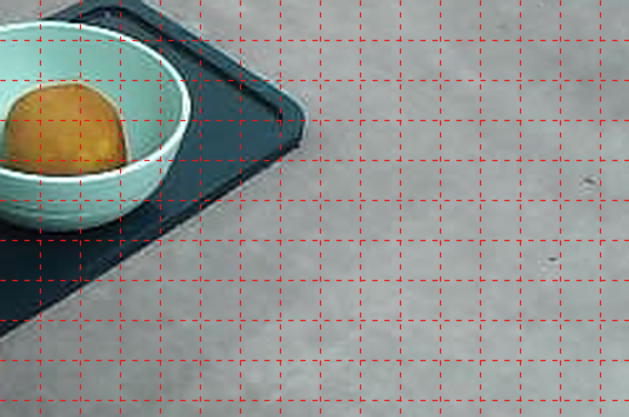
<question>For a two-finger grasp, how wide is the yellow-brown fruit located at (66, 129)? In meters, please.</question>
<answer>0.053</answer>
